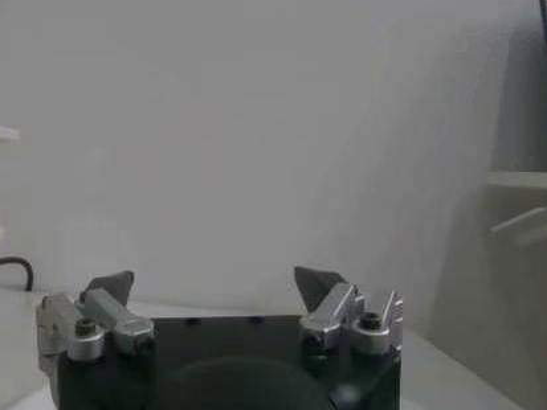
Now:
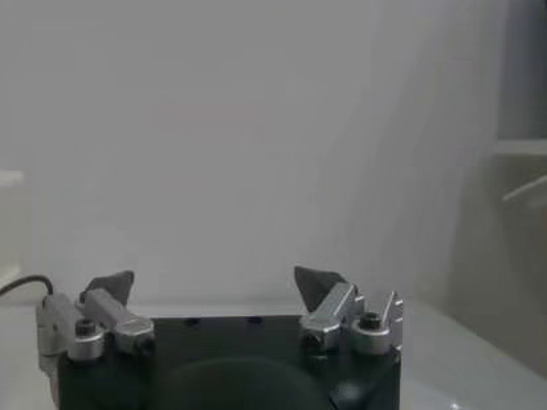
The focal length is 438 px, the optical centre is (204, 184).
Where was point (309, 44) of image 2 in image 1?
[315, 57]
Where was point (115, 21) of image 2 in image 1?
[127, 13]
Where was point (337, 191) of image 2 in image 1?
[329, 205]
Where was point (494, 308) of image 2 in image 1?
[476, 341]
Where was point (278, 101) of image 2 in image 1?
[280, 109]
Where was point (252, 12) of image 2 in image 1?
[262, 20]
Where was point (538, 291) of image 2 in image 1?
[520, 328]
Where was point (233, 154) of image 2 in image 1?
[230, 157]
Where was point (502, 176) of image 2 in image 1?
[493, 208]
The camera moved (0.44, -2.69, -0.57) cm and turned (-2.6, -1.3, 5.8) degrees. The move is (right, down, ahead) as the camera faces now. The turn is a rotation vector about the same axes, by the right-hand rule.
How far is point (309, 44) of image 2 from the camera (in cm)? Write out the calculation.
In image 1: (315, 57)
Lens distortion: small
Corrected for the turn = (315, 57) rotated by (2.6, 1.3, -5.8) degrees = (313, 23)
Parallax in y = 23 - 44 = -21 px
Pixels from centre = 23 - 184 = -161 px
Depth = (focal length × move down - pixels from centre × move ahead) / parallax = (438 × (-2.69) - (-161) × (-0.57)) / (-21) = (-1178.22 - 91.77) / (-21) = -1269.99 / (-21) = 60.5 cm
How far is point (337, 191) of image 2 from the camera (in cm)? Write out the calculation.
In image 1: (329, 205)
Lens distortion: small
Corrected for the turn = (329, 205) rotated by (2.6, 1.3, -5.8) degrees = (340, 172)
Parallax in y = 172 - 191 = -19 px
Pixels from centre = 172 - 184 = -12 px
Depth = (focal length × move down - pixels from centre × move ahead) / parallax = (438 × (-2.69) - (-12) × (-0.57)) / (-19) = (-1178.22 - 6.84) / (-19) = -1185.06 / (-19) = 62.4 cm
